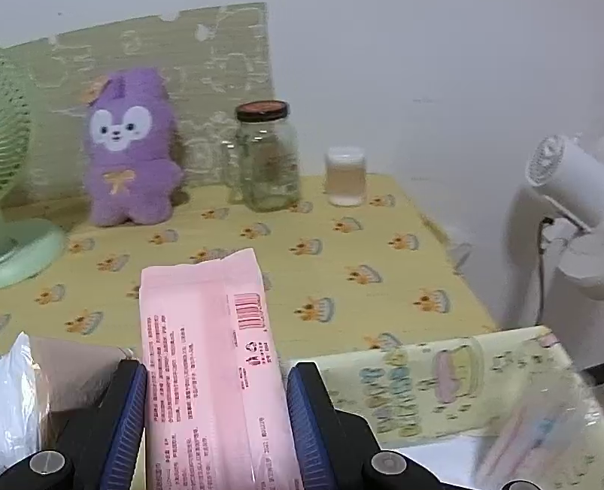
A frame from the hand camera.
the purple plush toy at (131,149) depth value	57 centimetres
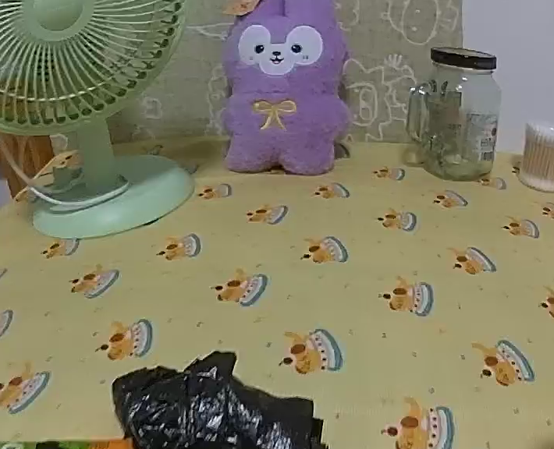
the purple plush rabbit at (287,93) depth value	49 centimetres
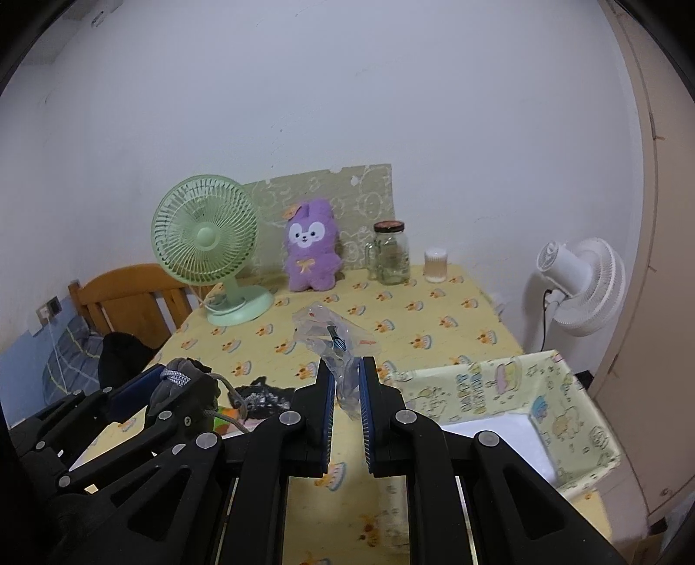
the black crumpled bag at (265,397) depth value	31 centimetres
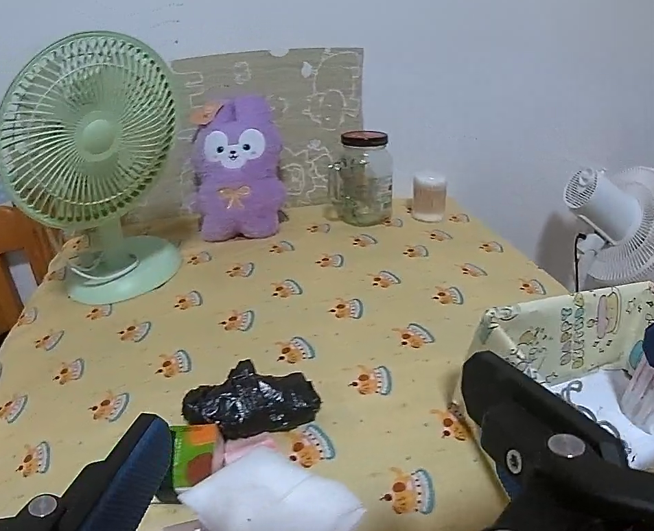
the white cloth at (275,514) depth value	19 centimetres
